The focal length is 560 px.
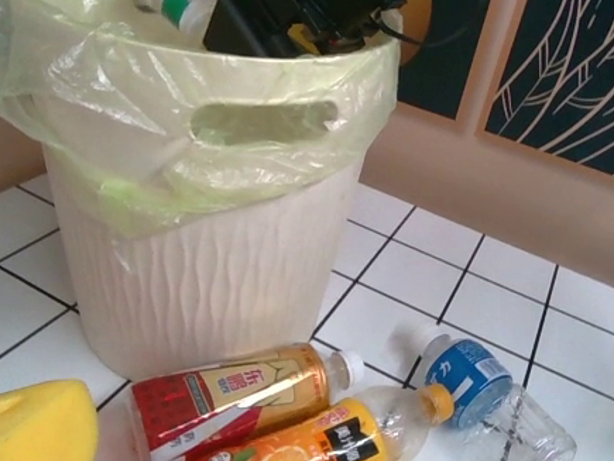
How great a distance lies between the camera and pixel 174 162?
0.32m

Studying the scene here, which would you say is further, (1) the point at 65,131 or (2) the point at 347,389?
(2) the point at 347,389

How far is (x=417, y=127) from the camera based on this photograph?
0.78 metres

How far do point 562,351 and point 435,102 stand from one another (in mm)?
364

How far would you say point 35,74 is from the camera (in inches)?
11.21

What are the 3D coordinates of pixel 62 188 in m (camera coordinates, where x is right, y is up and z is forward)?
(-0.157, 0.028, 0.377)

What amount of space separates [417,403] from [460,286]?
0.754 feet

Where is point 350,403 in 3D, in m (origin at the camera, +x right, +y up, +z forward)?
(0.033, -0.127, 0.413)

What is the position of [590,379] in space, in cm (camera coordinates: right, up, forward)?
(28.4, -15.1, 53.9)

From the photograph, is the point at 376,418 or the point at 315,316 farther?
the point at 315,316

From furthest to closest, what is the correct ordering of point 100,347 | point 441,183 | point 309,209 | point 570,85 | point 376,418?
point 441,183 > point 570,85 > point 100,347 > point 376,418 > point 309,209

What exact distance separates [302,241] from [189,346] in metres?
0.12

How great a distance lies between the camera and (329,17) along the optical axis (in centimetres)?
34.8

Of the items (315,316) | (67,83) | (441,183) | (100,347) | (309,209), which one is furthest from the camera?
(441,183)

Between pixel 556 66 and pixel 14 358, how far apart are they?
644mm

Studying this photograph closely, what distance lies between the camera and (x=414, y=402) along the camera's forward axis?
43.3cm

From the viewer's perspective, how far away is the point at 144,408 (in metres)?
0.39

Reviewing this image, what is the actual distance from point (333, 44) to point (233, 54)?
65 mm

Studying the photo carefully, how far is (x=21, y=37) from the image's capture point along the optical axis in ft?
0.95

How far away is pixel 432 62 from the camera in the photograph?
723mm

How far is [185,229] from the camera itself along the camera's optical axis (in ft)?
1.18

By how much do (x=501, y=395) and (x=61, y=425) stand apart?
430mm

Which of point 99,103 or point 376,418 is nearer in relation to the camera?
point 99,103
